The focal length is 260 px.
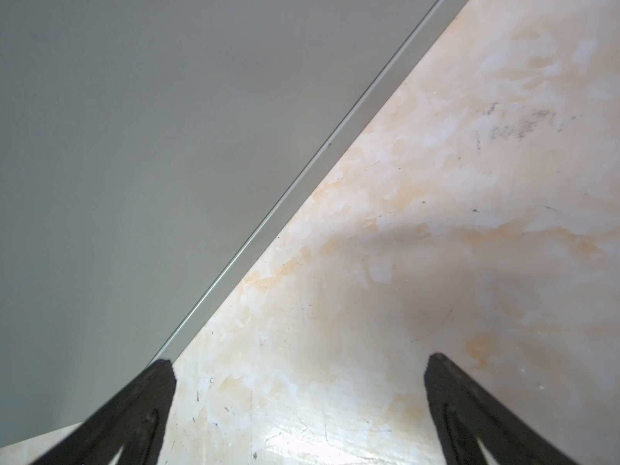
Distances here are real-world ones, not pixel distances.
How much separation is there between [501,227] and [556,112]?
0.060m

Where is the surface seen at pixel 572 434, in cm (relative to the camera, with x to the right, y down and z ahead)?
(10.1, 7.3, 11.0)

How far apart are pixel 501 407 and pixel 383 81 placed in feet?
0.519

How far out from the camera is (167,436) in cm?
20.1

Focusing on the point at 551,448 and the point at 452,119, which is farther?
the point at 452,119

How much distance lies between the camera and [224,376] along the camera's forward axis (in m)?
0.188

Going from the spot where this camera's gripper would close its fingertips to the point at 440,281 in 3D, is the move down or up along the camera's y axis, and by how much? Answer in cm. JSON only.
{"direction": "up", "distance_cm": 2.3}

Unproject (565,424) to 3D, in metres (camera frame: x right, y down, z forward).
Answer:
(0.100, 0.070, 0.111)

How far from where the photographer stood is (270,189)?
6.32 inches

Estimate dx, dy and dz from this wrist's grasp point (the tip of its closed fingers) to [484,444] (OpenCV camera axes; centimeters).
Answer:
(5.0, 0.5, -2.5)

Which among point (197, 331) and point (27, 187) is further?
point (197, 331)

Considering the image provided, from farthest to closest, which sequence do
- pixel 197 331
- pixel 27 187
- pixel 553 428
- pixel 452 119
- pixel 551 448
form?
pixel 197 331, pixel 452 119, pixel 553 428, pixel 27 187, pixel 551 448

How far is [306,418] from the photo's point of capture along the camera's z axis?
0.157m

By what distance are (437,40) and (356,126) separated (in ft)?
0.236

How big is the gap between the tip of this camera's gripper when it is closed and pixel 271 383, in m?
0.089

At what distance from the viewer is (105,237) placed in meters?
0.112

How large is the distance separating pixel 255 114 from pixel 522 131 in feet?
0.445

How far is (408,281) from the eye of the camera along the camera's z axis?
0.481 feet

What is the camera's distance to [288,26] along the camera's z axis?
105mm

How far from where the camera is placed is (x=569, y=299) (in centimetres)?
11.7

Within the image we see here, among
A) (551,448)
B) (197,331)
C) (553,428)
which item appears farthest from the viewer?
(197,331)

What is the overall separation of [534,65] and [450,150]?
0.056 m

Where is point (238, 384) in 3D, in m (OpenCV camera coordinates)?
(-0.050, 0.098, 0.182)

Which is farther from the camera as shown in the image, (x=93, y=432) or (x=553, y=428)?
(x=553, y=428)

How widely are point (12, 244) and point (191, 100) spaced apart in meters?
0.083

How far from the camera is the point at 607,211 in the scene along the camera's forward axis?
0.117 metres

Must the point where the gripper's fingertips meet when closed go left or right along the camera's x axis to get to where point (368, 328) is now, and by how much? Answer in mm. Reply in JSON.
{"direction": "right", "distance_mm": 38}
